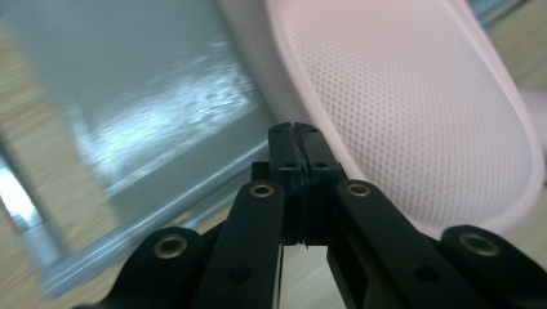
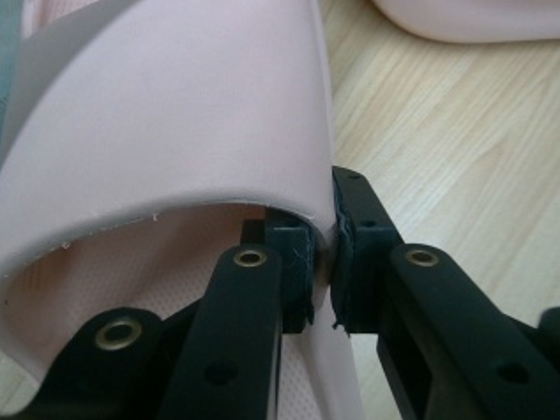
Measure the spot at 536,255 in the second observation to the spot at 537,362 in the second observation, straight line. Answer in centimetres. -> 16.7 cm
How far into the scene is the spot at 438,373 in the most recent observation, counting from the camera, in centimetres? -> 5.7 cm
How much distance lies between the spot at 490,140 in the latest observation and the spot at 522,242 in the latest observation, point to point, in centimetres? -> 5.5 cm
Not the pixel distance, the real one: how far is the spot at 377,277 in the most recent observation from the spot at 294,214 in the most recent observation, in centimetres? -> 2.4 cm
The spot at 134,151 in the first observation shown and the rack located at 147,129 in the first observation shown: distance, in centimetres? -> 2.7 cm
